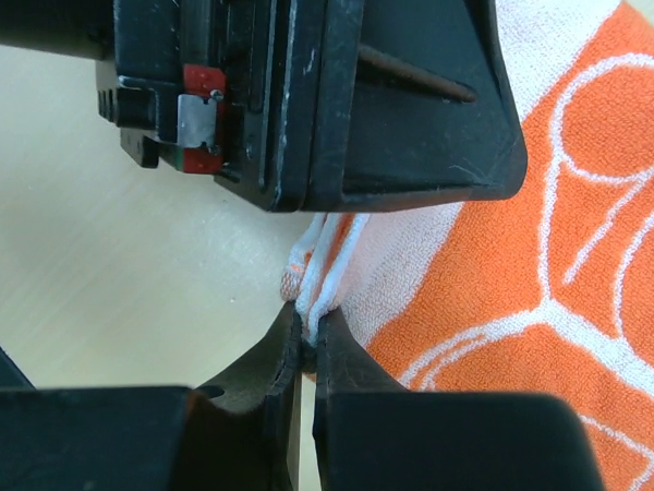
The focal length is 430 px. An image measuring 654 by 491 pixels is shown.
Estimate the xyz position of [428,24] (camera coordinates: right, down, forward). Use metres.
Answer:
(0.020, -0.043, 0.085)

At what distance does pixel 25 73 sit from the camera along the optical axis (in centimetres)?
20.8

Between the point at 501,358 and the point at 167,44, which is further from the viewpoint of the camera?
the point at 501,358

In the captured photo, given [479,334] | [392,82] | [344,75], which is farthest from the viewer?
[479,334]

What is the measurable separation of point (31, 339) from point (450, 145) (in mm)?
225

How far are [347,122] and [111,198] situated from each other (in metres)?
0.177

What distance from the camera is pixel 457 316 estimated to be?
16.4 centimetres

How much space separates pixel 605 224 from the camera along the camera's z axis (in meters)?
0.162

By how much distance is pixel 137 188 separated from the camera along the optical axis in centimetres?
20.5

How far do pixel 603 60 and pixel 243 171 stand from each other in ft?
0.476

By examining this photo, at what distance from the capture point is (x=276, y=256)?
20.0cm

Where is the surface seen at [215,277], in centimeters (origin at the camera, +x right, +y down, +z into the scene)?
(-5.3, 1.5, 20.3)

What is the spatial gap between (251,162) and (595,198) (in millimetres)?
145

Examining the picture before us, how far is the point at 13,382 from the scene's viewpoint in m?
0.217

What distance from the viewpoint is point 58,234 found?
0.211 m

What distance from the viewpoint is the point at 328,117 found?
6.4 centimetres

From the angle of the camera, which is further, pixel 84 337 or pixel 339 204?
pixel 84 337

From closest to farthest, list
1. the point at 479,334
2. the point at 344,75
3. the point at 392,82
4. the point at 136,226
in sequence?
1. the point at 344,75
2. the point at 392,82
3. the point at 479,334
4. the point at 136,226

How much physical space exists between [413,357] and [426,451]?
5.52 inches

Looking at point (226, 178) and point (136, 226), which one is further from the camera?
point (136, 226)

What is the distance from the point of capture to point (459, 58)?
0.091 metres

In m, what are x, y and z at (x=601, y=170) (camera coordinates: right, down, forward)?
(0.102, -0.028, 0.159)

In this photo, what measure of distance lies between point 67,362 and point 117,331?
33 mm
